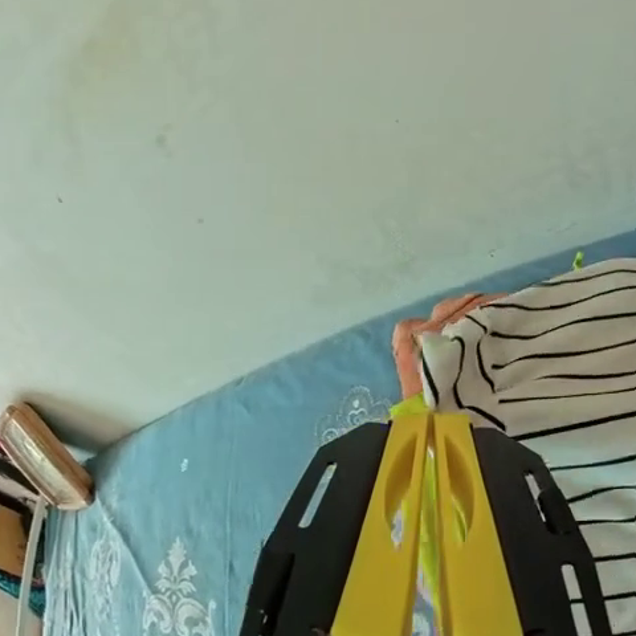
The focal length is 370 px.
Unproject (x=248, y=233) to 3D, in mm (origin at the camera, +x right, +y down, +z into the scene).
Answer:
(-95, -113, 512)

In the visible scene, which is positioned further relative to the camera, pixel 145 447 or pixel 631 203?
pixel 145 447

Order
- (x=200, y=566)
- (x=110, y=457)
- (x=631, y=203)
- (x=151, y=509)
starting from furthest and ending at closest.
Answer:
(x=110, y=457), (x=151, y=509), (x=200, y=566), (x=631, y=203)

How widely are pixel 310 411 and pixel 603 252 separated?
0.464 metres

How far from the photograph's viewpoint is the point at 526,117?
0.348 m

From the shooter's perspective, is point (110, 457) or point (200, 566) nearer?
point (200, 566)

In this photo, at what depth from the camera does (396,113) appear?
379 mm

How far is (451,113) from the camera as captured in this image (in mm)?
367

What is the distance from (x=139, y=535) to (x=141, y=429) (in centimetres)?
30.1

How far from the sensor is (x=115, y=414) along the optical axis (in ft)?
2.896

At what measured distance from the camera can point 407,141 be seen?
39.9 cm

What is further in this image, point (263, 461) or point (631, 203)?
point (263, 461)

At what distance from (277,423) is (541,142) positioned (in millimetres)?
517

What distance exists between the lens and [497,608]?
1.81 inches

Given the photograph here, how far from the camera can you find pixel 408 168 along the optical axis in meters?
0.422

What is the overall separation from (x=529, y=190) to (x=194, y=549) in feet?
2.307

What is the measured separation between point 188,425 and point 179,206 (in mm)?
442

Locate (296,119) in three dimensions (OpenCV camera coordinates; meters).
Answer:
(-0.034, -0.217, 0.400)

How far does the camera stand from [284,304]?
59.2 cm

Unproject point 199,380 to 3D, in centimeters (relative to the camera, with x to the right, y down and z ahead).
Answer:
(-24.1, 11.4, 74.4)

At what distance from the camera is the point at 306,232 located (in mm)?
502

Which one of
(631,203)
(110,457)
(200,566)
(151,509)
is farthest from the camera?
(110,457)

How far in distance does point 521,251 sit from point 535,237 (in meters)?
0.028
